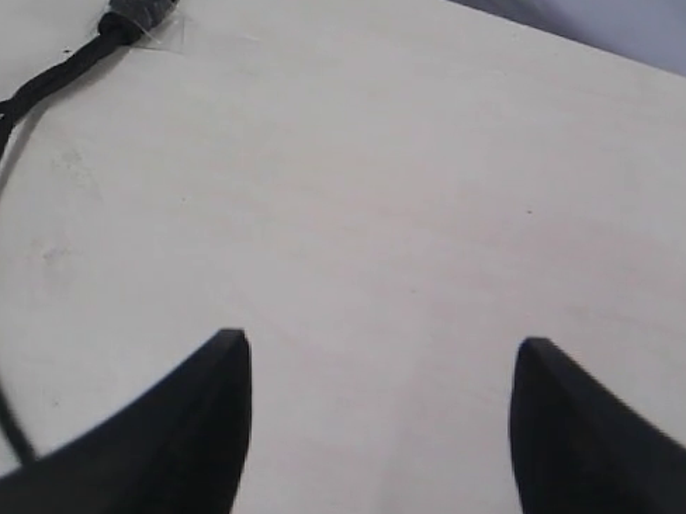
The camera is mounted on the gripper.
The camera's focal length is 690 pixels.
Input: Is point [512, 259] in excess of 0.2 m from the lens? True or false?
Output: True.
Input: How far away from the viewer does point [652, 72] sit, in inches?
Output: Roughly 19.2 in.
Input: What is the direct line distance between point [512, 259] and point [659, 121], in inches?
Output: That's roughly 6.4 in.
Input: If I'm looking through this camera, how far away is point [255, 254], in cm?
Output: Somewhere near 38.3 cm.
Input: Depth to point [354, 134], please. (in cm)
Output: 42.7 cm from the camera.
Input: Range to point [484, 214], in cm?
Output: I'd say 41.3 cm.
